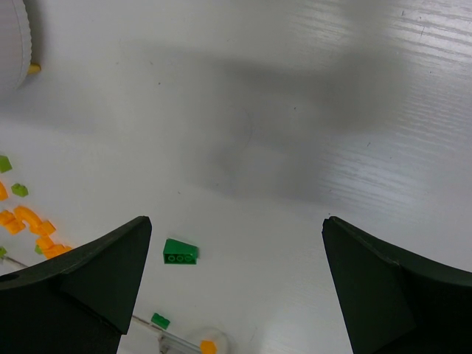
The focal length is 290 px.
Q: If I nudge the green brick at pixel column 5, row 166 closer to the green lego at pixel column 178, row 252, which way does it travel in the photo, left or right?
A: Right
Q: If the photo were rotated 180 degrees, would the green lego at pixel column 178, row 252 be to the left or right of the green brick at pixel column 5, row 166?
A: Left
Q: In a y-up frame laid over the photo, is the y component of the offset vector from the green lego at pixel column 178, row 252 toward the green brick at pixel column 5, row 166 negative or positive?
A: Positive
